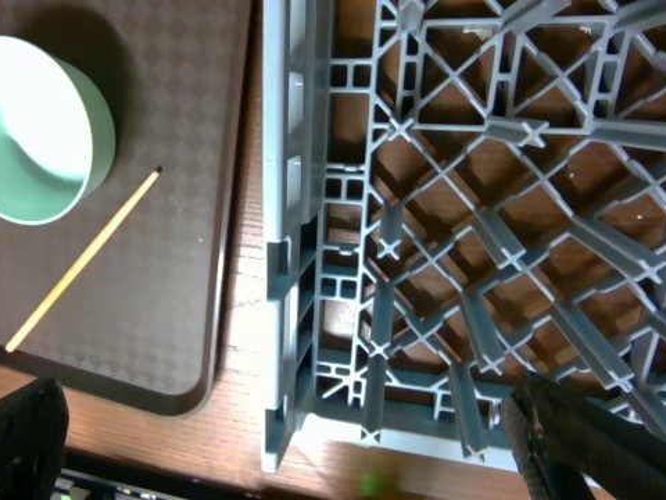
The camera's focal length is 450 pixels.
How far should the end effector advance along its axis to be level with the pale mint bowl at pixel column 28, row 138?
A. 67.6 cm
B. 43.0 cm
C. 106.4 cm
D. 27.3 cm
D
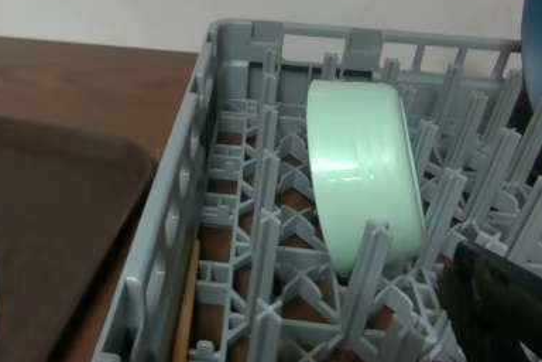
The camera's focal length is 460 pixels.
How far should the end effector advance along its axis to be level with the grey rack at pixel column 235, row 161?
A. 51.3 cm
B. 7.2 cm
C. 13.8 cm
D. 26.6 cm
D
